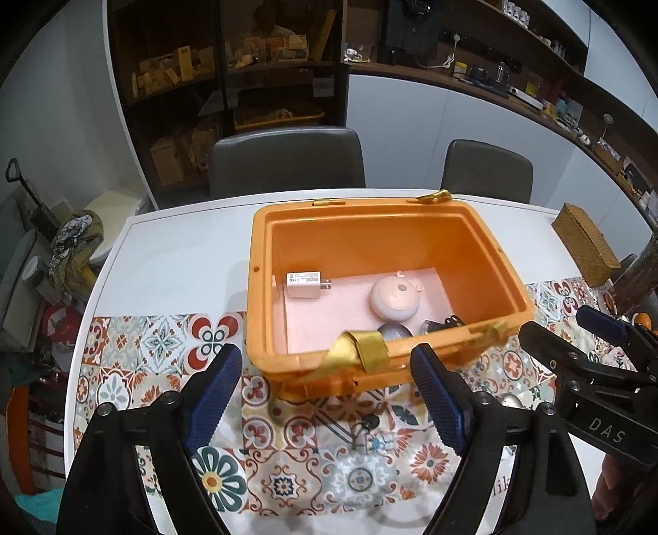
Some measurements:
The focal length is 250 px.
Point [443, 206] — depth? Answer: That's 30.8 cm.
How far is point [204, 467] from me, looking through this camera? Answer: I'd estimate 22.9 cm.
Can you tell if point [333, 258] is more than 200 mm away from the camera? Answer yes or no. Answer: Yes.
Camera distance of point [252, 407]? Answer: Close to 28.5 cm.
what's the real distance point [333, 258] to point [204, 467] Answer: About 34.0 cm apart.
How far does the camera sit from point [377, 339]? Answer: It's 18.1 cm away.
